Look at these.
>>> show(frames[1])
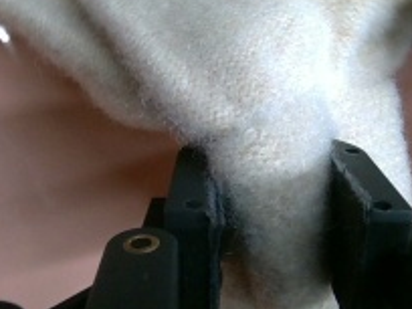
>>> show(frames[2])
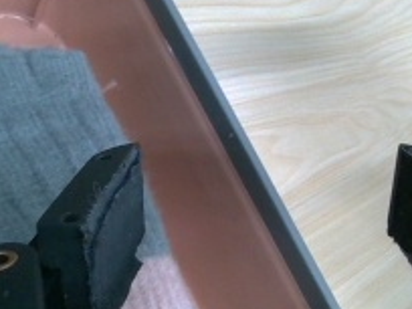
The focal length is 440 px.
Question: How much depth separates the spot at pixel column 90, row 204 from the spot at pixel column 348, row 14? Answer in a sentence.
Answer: From the camera, the spot at pixel column 348, row 14 is more distant than the spot at pixel column 90, row 204 by 34.7 centimetres.

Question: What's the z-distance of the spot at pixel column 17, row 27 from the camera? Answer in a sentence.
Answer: The spot at pixel column 17, row 27 is at a depth of 24.3 centimetres.

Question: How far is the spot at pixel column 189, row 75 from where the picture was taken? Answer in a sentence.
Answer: The spot at pixel column 189, row 75 appears at a camera distance of 18.8 centimetres.

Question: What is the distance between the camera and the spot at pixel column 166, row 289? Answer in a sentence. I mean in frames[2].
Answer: The distance from the camera to the spot at pixel column 166, row 289 is 15.2 centimetres.

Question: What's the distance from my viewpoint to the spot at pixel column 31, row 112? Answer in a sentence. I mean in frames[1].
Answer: From where the picture was taken, the spot at pixel column 31, row 112 is about 15.6 centimetres away.

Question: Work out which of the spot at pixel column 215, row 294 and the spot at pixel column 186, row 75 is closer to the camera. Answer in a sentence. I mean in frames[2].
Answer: From the camera's viewpoint, the closer of the spot at pixel column 215, row 294 and the spot at pixel column 186, row 75 is the spot at pixel column 186, row 75.

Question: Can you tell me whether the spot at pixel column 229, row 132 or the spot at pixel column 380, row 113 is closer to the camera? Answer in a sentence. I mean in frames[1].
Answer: Between the spot at pixel column 229, row 132 and the spot at pixel column 380, row 113, the one that comes first in depth is the spot at pixel column 229, row 132.

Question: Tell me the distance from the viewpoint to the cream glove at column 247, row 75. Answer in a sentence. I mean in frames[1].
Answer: The distance between the lens and the cream glove at column 247, row 75 is 8.5 centimetres.

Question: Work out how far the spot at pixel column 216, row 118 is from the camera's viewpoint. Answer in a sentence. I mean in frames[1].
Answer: The spot at pixel column 216, row 118 appears at a camera distance of 8.6 centimetres.

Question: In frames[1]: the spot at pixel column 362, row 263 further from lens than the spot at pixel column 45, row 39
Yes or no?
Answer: no

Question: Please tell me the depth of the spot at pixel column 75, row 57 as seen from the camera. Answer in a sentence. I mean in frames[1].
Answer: From the lens, the spot at pixel column 75, row 57 is about 9.7 centimetres away.

